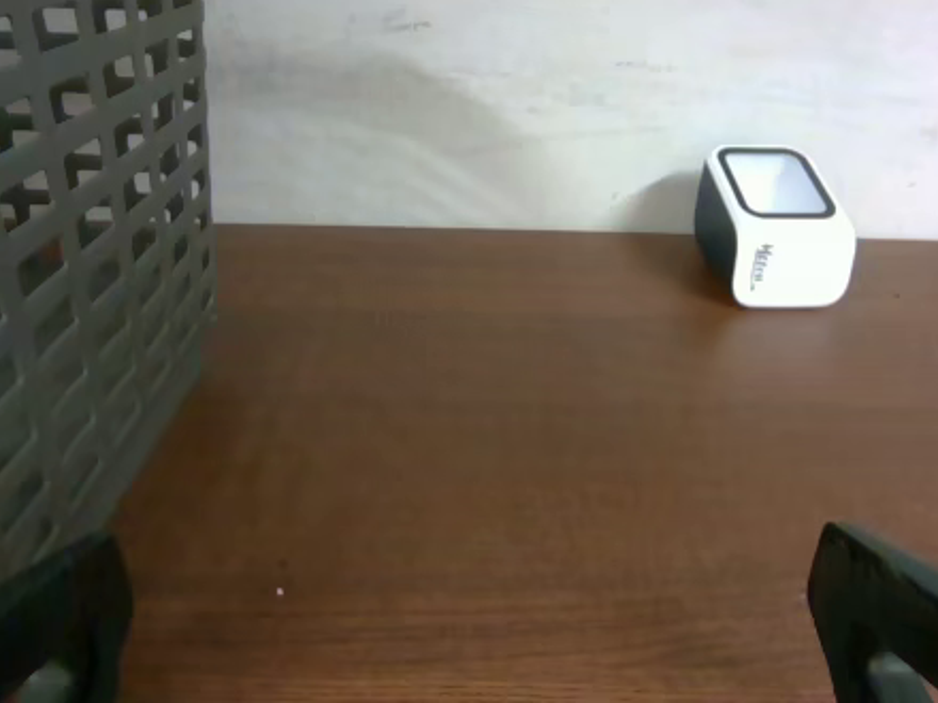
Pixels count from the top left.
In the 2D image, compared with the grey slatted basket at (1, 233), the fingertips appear lower.
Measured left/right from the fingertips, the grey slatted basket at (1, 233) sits 14 cm left.
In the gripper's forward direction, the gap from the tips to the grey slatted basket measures 12 cm.
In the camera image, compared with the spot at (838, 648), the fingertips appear higher.
